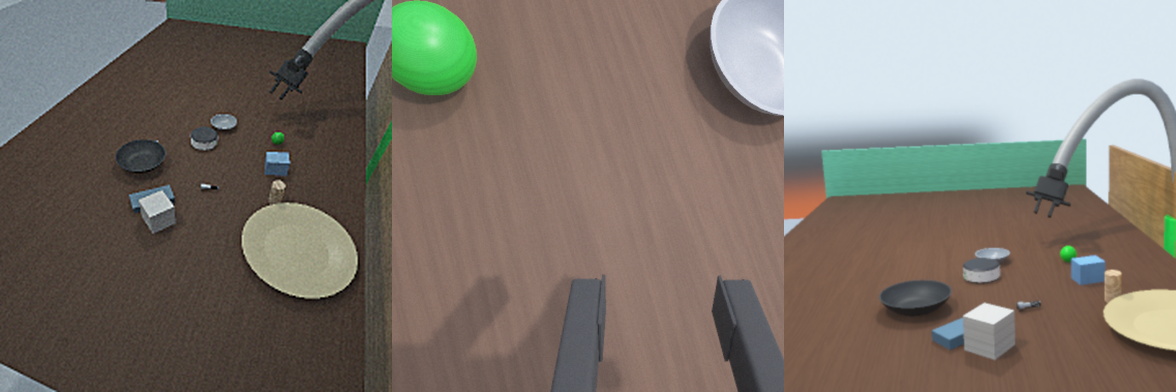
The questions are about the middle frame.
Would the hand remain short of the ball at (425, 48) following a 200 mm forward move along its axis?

Nope.

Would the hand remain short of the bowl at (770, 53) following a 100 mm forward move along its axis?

Yep.

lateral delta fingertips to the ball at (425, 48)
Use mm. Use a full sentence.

Taken left-right from the claw, the ball at (425, 48) is located 91 mm to the left.

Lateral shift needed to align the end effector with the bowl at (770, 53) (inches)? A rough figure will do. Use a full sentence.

Lining my fingers up with the bowl at (770, 53) takes a sideways move of 3 in to the right.

